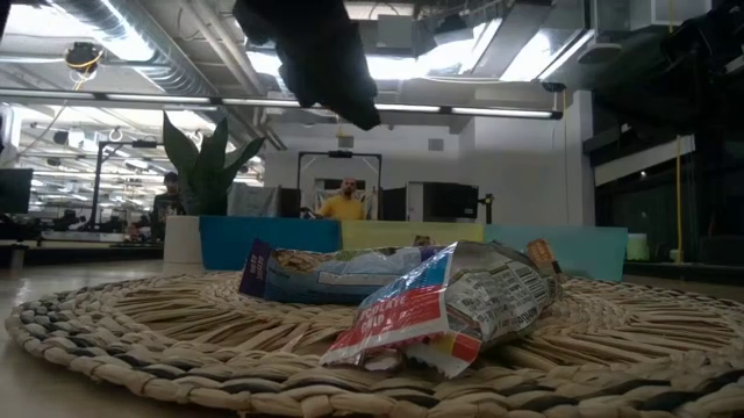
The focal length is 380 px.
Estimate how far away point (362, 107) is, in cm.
21.9
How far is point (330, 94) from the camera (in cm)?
22.5
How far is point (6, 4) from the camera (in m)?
0.38
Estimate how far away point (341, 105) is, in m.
0.22
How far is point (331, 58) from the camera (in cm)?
18.5
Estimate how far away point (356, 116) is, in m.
0.22
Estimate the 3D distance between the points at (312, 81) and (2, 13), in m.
0.38
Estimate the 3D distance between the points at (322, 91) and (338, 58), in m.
0.04
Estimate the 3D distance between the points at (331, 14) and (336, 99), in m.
0.05
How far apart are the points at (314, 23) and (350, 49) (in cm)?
2.2
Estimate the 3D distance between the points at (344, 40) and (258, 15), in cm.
4.2
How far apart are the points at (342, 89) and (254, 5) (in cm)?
5.6
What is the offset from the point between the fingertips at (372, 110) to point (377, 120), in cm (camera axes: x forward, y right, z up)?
1.3, 0.3, -0.2
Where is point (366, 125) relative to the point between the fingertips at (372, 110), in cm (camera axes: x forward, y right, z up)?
1.3, -0.3, -0.5
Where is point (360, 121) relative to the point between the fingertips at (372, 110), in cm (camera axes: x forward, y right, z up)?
1.4, -0.7, -0.2
